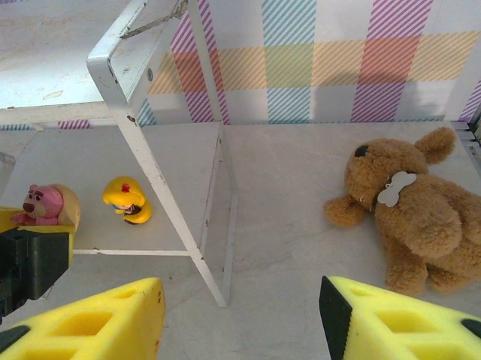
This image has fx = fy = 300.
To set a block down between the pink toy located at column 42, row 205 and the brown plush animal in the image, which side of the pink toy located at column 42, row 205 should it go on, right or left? right
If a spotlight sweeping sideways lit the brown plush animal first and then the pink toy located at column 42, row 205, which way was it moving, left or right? left
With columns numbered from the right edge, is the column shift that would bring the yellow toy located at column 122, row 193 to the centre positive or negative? negative
